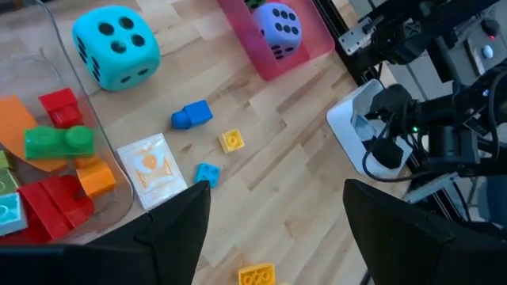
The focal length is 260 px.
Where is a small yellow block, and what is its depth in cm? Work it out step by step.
Location: (231, 139)
Opposite edges: (221, 144), (241, 137)
Apparent span = sqrt((241 - 221)^2 + (144 - 137)^2) = 21 px
Physical span: about 3.7 cm
Distance from the camera = focal length * physical span / apparent span = 260 * 3.7 / 21 = 45.8 cm
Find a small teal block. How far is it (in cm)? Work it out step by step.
Location: (208, 171)
Opposite edges: (196, 171), (219, 178)
Apparent span = sqrt((219 - 196)^2 + (178 - 171)^2) = 24 px
Physical span: about 3.6 cm
Distance from the camera = focal length * physical span / apparent span = 260 * 3.6 / 24 = 39.0 cm
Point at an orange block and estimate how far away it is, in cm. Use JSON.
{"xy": [17, 118], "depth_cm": 28.2}
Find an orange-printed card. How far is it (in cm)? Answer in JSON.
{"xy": [146, 157], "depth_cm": 36.1}
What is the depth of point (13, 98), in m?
0.285
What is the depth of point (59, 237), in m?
0.267
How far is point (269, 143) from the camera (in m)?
0.499
